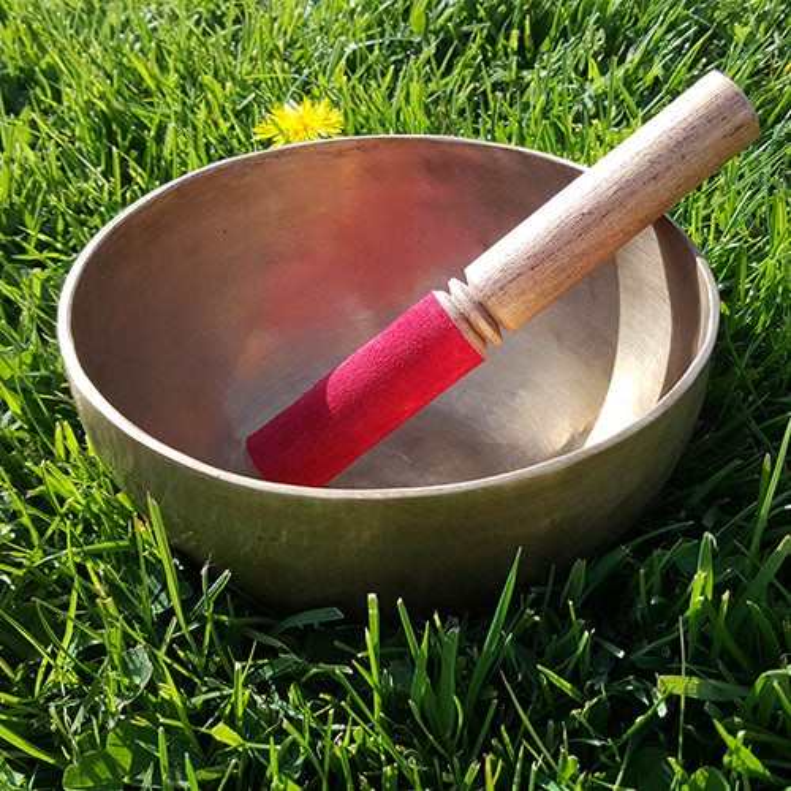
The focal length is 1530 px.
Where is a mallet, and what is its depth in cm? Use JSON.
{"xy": [503, 285], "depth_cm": 46.2}
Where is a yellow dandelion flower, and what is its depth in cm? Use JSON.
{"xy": [299, 124], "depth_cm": 64.6}
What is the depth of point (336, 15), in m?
0.749
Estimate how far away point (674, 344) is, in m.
0.487
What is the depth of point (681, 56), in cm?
71.3
